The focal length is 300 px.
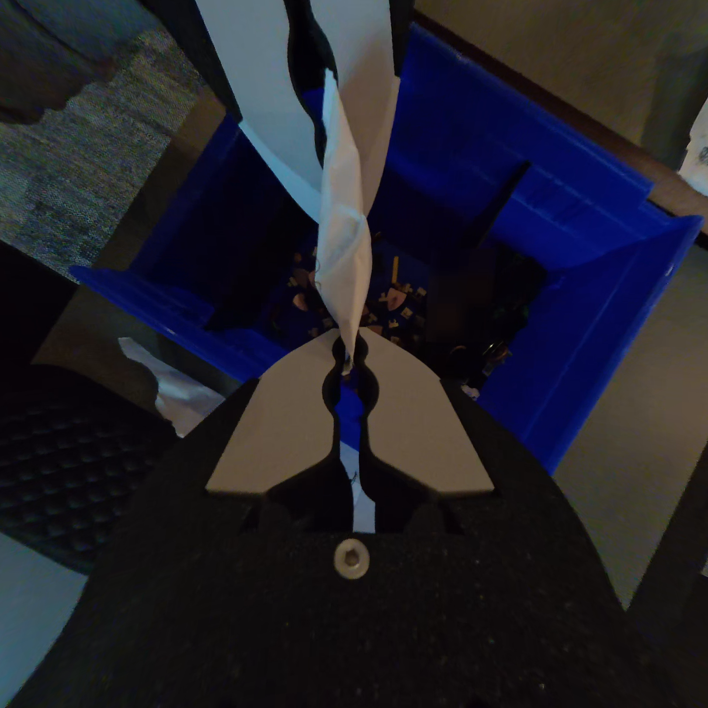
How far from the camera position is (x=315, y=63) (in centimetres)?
12.2

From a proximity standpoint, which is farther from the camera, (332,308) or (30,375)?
(30,375)

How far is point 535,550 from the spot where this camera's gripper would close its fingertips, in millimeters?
106

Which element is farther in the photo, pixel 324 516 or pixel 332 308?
pixel 324 516

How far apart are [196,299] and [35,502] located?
198 mm

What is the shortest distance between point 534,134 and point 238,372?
0.218 m

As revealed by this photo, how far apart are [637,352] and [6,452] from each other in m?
0.542

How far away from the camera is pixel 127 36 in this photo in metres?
0.167

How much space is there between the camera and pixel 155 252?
8.28 inches

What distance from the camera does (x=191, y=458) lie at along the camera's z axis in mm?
70

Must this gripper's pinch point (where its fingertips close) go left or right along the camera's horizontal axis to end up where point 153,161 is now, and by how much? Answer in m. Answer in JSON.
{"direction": "left", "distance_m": 0.621}

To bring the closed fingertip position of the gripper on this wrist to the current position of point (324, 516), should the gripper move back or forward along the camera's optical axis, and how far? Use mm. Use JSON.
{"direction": "forward", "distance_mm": 106}

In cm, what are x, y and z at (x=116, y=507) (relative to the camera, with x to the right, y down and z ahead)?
(-18.7, 12.1, 23.3)

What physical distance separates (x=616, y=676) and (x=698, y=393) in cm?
37.8

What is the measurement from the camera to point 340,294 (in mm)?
101

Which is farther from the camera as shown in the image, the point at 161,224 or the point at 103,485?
the point at 103,485

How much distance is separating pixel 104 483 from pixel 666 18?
0.597m

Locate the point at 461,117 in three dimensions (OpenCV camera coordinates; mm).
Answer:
(67, -147, 185)

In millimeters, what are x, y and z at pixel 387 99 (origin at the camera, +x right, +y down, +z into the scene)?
(12, -93, 109)

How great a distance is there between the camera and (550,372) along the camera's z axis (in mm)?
205

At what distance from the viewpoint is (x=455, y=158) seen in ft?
0.696

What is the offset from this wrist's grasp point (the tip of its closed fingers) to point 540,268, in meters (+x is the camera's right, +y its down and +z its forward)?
(0.165, -0.065, 0.117)

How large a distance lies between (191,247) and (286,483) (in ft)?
0.740

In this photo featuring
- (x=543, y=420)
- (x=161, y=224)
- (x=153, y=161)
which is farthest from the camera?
(x=153, y=161)

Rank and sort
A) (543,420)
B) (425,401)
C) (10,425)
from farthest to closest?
1. (10,425)
2. (543,420)
3. (425,401)

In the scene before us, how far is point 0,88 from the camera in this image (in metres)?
0.175

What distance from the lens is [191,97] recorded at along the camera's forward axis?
0.936 meters
